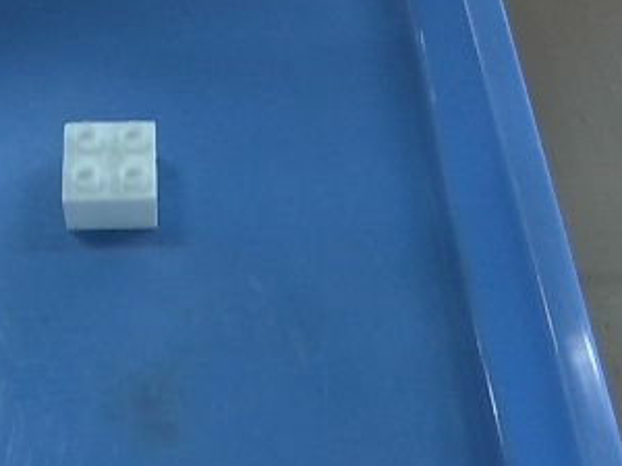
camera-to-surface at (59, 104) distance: 0.362 m.
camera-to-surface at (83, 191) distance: 0.319 m.
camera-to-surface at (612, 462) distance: 0.280 m.
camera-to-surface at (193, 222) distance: 0.342 m.
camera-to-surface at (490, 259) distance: 0.328 m.
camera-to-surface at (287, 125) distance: 0.369 m.
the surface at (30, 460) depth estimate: 0.289 m.
